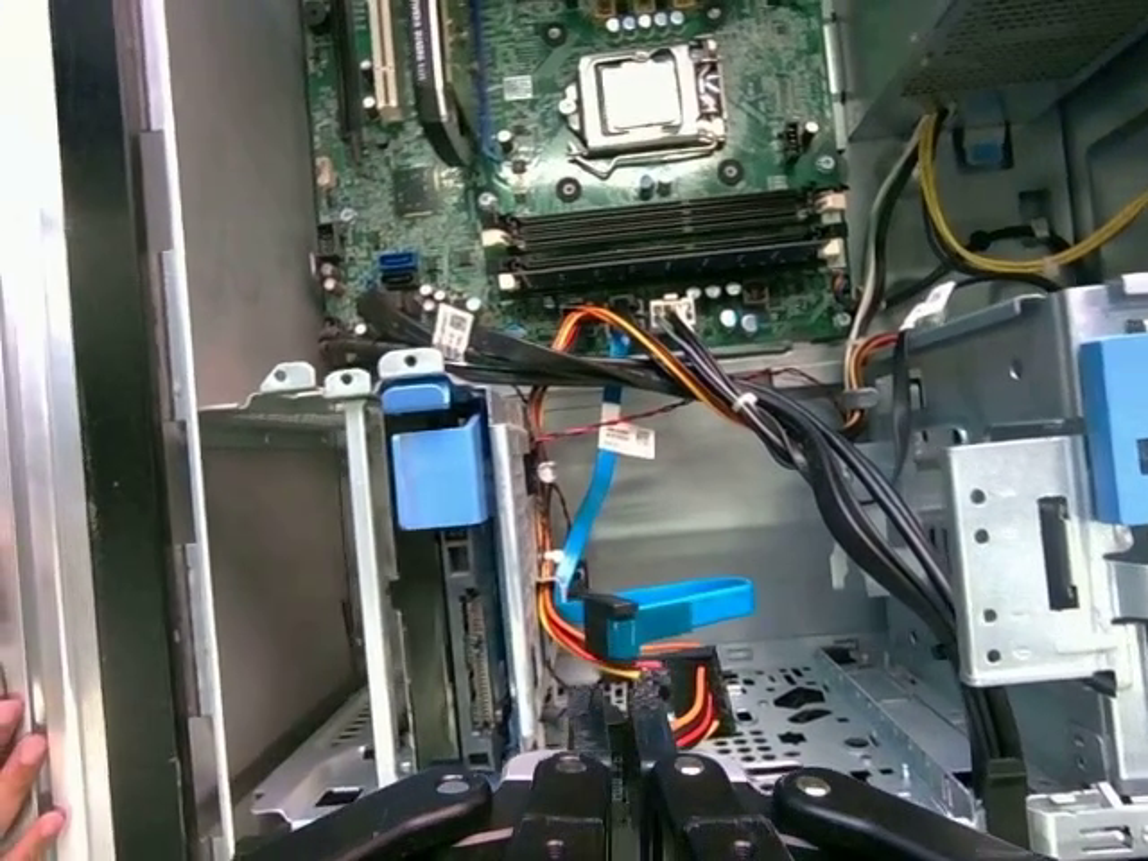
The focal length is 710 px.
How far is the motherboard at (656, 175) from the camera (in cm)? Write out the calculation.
Actual size ≈ 24.3 cm
Edge pixels: (316, 175), (843, 175)
Size in the image = 843 − 316 = 527 px
Depth = focal length × actual size / size in the image = 710 × 24.3 / 527 = 32.7 cm
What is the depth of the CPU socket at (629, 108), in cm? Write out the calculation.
Actual size ≈ 7.1 cm
Edge pixels: (568, 122), (721, 89)
Size in the image = √((721 − 568)² + (122 − 89)²) = 157 px
Depth = focal length × actual size / size in the image = 710 × 7.1 / 157 = 32.1 cm
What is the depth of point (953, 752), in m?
0.220
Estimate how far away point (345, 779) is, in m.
0.209
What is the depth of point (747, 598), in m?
0.218
